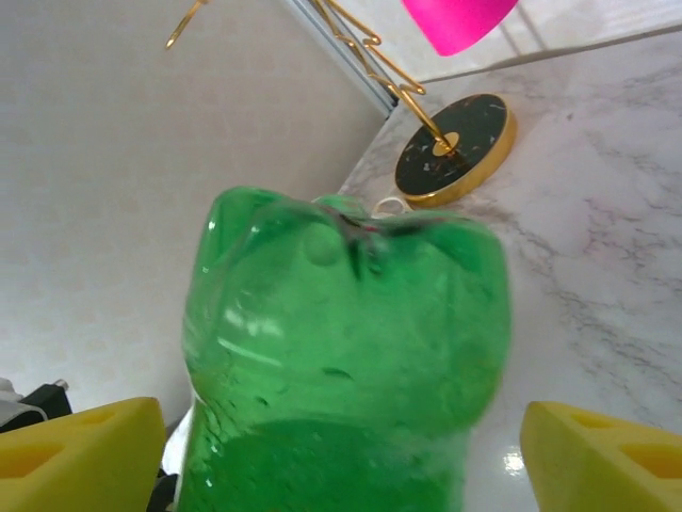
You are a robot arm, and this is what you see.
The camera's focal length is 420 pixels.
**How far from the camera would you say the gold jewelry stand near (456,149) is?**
47.4 centimeters

